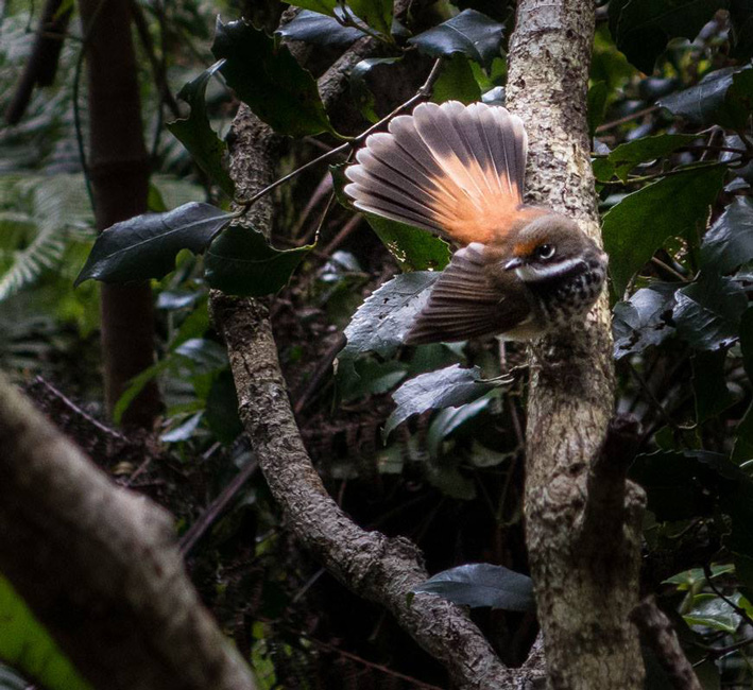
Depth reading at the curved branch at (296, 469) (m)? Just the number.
0.566
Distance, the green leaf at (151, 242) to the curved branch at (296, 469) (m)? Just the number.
0.120
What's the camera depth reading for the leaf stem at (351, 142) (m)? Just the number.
0.609
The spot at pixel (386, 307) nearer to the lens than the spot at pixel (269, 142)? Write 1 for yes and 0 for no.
1
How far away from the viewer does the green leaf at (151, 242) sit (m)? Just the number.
0.572
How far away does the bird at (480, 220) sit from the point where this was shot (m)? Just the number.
0.626
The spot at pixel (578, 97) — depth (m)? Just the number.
0.555
